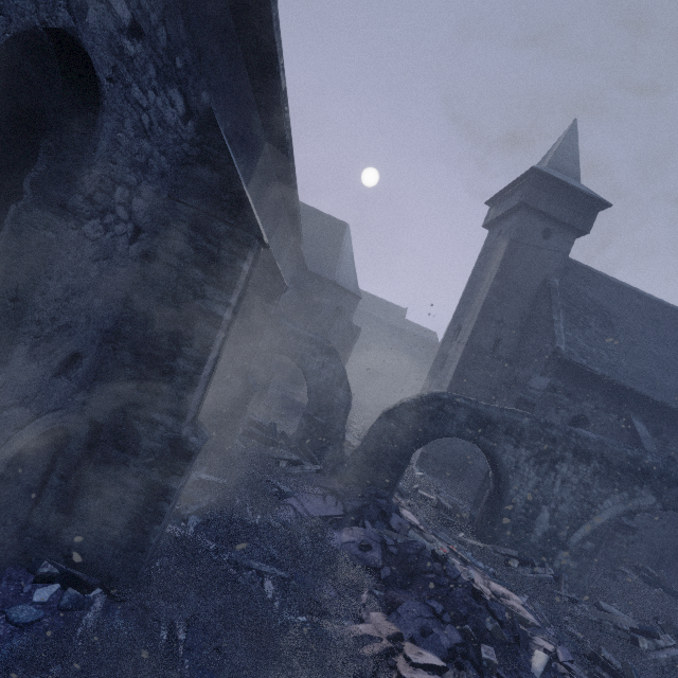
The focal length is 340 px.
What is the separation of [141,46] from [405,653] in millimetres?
7660

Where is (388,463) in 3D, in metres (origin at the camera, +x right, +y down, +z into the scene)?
(1.48, 3.73, 10.16)

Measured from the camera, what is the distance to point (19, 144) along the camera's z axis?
265 cm

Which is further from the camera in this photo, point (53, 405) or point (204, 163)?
point (204, 163)

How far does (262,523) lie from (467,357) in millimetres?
12558

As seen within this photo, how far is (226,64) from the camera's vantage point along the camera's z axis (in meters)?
4.27

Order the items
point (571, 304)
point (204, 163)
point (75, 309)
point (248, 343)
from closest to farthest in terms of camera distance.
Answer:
point (75, 309), point (204, 163), point (248, 343), point (571, 304)

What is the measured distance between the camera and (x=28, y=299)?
9.59 ft

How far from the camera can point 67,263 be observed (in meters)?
3.14

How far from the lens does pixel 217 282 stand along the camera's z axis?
429 centimetres

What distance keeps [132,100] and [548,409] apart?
16093mm

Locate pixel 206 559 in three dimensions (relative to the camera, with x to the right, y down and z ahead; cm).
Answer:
(-199, 330, 507)

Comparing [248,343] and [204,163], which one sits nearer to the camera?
[204,163]

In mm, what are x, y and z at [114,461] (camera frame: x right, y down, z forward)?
(-2843, 1552, 4301)

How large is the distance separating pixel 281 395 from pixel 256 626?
39.0 ft

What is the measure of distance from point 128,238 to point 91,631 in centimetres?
423

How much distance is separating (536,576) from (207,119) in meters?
12.6

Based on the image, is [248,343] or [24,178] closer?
[24,178]

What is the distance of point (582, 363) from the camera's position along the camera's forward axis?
13.4 m

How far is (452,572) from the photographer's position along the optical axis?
274 inches

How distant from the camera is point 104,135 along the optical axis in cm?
296

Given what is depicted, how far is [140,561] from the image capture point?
14.3 feet

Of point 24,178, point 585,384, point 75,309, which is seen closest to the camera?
point 24,178
